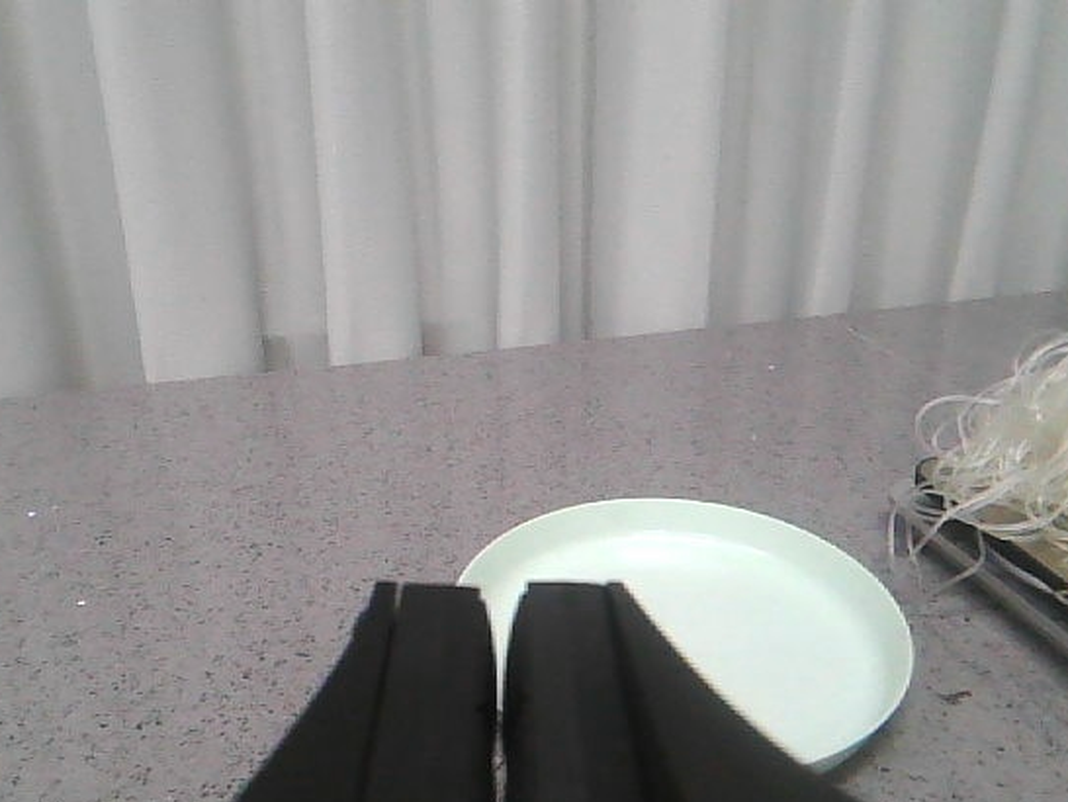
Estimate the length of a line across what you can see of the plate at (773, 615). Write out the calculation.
Actual size ≈ 18.2 cm
Edges: (492, 543), (908, 680)
Apparent size = √((908 - 492)² + (680 - 543)²) = 438 px
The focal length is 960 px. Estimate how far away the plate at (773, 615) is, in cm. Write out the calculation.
Depth = focal length · actual size / apparent size = 960 · 18.2 / 438 = 39.9 cm
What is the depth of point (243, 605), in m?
0.44
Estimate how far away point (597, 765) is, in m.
0.08
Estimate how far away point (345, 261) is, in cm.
69.4
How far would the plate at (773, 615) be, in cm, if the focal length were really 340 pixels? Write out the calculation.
Depth = focal length · actual size / apparent size = 340 · 18.2 / 438 = 14.1 cm
